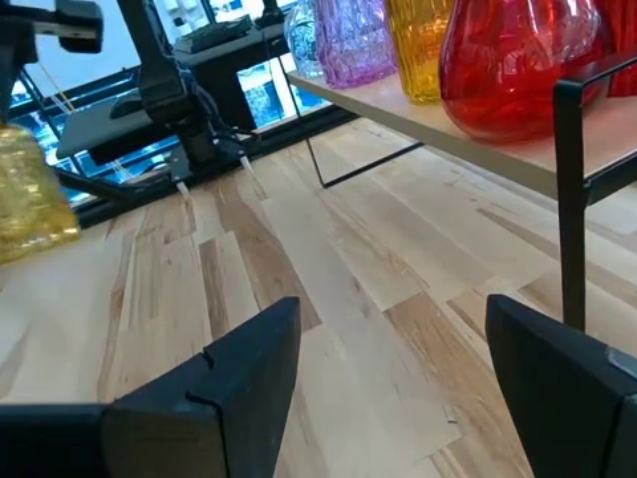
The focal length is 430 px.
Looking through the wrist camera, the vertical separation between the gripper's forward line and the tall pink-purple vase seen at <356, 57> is 2.8 inches up.
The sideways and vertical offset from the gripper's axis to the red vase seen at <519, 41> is 2.0 inches right and 2.7 inches up.
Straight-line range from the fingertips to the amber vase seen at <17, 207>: 13.8 inches.
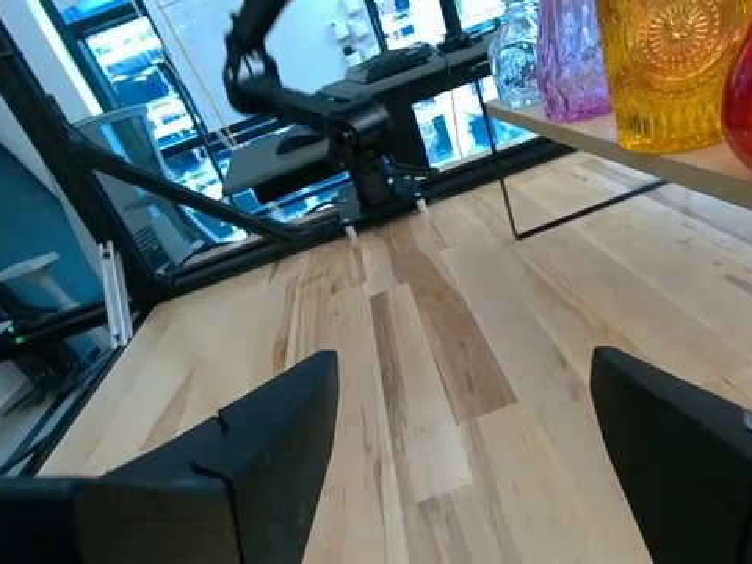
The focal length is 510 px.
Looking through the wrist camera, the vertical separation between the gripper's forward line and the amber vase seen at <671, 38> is 3.0 inches up.
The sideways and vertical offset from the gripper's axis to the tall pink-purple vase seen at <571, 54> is 3.2 inches right and 3.1 inches up.
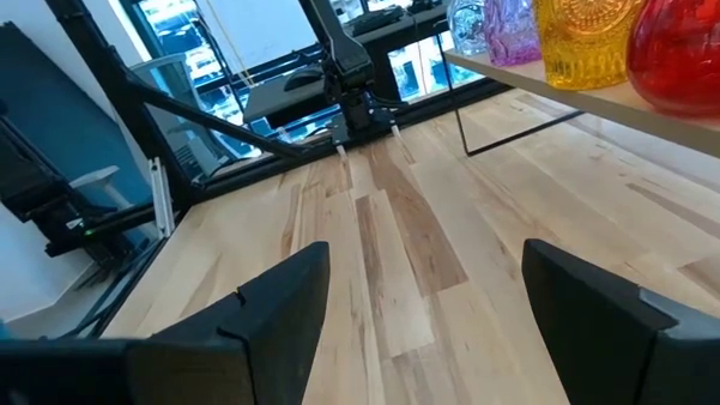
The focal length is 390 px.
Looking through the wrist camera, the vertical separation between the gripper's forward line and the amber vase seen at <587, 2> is 3.0 inches up.
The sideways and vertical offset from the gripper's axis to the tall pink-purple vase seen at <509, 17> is 3.3 inches right and 3.0 inches up.
